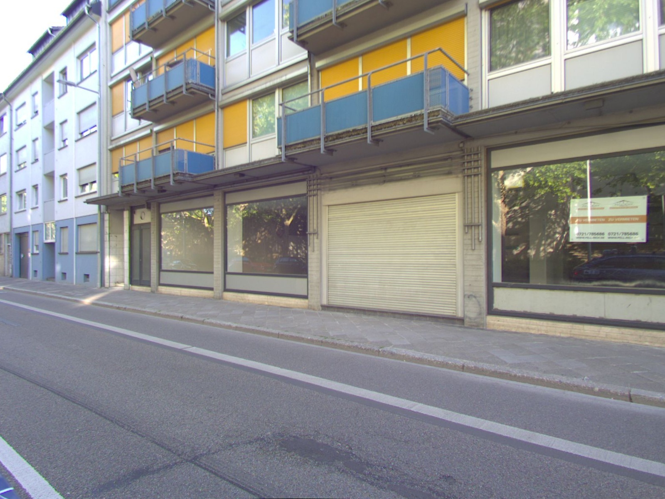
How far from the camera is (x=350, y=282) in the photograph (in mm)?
10008

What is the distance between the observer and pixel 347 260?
10.0m

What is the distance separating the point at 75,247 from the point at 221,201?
1204 centimetres

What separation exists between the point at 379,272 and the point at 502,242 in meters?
2.58

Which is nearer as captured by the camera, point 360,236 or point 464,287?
point 464,287

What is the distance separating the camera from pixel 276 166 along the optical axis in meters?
10.4

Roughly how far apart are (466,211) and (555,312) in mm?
2308

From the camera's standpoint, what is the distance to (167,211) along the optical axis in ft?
49.1

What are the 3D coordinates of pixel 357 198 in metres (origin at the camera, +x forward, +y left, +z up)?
(9.86, -0.57, 1.16)

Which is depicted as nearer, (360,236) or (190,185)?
(360,236)

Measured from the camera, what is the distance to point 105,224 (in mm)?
17860

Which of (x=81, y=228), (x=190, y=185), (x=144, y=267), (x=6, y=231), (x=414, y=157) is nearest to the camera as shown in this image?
(x=414, y=157)

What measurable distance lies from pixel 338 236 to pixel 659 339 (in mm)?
6177

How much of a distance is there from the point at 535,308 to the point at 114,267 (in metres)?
16.8

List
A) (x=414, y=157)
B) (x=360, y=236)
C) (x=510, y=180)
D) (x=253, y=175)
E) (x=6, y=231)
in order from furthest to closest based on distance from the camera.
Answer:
(x=6, y=231)
(x=253, y=175)
(x=360, y=236)
(x=414, y=157)
(x=510, y=180)

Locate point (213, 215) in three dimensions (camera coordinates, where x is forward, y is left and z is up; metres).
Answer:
(15.93, 4.68, 1.28)

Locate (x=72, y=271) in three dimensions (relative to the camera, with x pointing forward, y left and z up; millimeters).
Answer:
(20206, 13241, -1078)

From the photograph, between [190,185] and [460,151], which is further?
[190,185]

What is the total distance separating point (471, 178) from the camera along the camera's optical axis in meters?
8.16

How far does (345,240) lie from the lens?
10.1 m

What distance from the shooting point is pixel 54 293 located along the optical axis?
1662 cm

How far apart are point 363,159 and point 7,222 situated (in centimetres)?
2999

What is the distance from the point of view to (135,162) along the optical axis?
13.4 m
